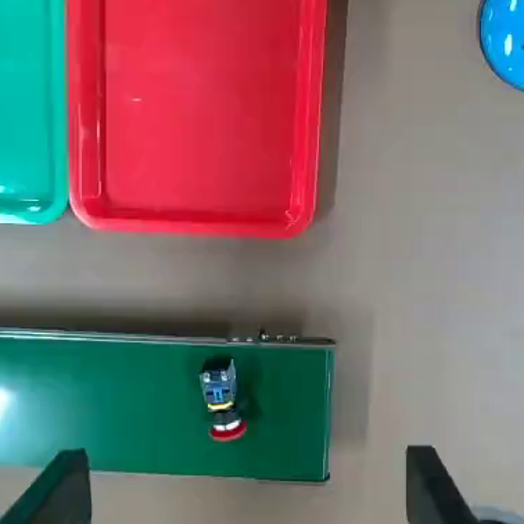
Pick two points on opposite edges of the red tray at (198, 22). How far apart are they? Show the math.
Physical size ≈ 26.0 cm
Edges: (70, 81), (320, 81)
Apparent size = 320 - 70 = 250 px
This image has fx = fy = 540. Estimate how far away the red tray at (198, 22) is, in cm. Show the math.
Depth = focal length * physical size / apparent size = 540 * 26.0 / 250 = 56.2 cm
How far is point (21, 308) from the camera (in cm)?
62.7
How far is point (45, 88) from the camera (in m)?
0.58
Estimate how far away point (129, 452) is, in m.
0.58
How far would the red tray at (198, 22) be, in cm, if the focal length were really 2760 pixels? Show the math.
Depth = focal length * physical size / apparent size = 2760 * 26.0 / 250 = 287.0 cm
